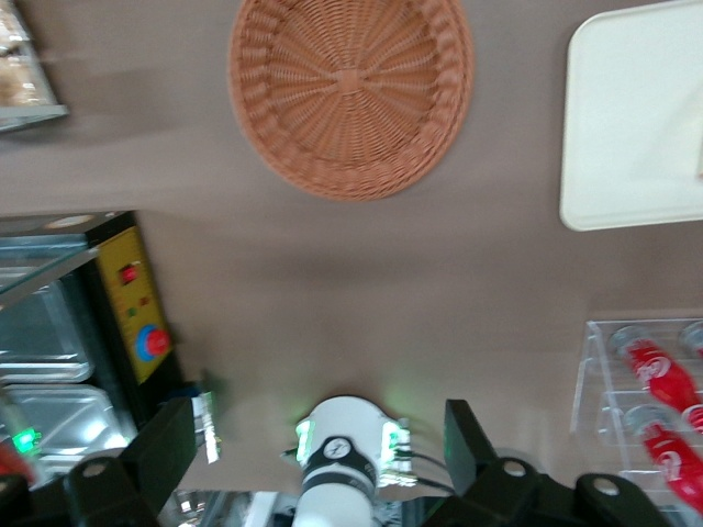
The tray at pixel 636,122 vs the spot at pixel 279,334, which is nearer the lens?
=> the tray at pixel 636,122
what depth is the spot at pixel 112,86 at
=> about 587 millimetres
Estimate the camera's range to the spot at pixel 521,352.
=> about 693 millimetres
From where this photo was taken, how far away is the spot at pixel 564,74?
=> about 525 millimetres
What is the depth value of the spot at pixel 673,276?
=> about 615 millimetres
